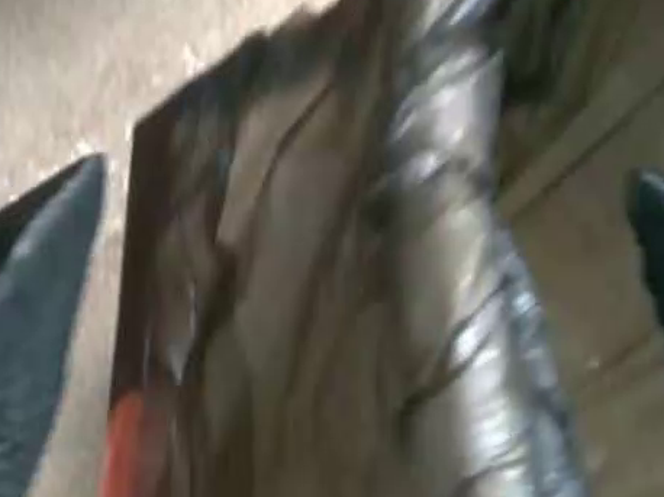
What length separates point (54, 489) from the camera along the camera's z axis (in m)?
0.268

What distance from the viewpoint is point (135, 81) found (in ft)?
1.119

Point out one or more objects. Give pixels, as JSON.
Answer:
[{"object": "black bag", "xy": [513, 261]}]

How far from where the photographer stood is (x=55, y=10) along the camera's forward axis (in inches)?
12.90

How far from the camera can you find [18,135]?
29.7 centimetres

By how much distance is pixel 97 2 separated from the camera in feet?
1.120
